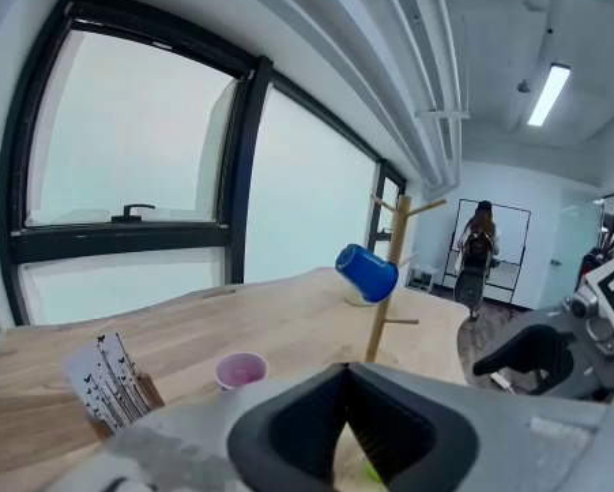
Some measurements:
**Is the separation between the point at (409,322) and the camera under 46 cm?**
Yes

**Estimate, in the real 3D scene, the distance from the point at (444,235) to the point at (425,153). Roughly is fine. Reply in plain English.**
Roughly 164 cm.

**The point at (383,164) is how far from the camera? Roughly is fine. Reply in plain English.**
Its depth is about 209 cm.

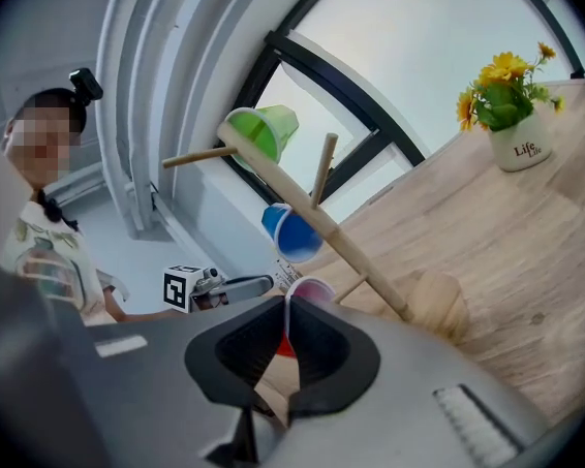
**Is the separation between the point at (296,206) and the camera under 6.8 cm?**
No

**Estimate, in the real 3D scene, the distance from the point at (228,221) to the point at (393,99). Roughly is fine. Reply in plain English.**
Roughly 131 cm.

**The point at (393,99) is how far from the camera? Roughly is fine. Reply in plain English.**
Its depth is about 55 cm.

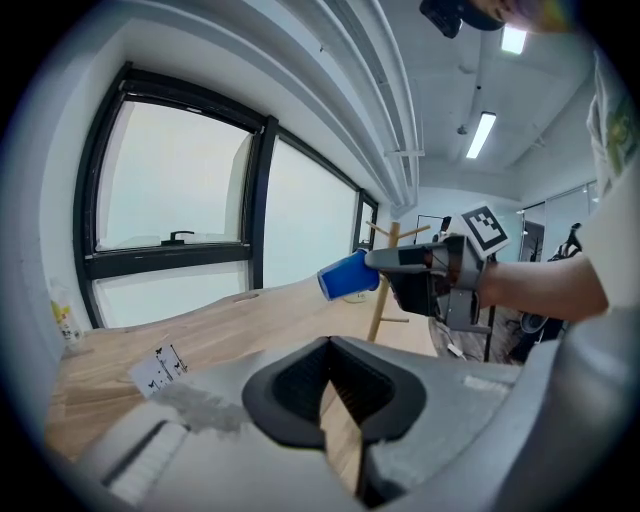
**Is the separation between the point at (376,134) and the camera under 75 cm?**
No

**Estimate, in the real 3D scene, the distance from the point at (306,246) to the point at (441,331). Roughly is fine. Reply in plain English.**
Roughly 199 cm.

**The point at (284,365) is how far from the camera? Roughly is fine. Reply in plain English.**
Its depth is about 7 cm.

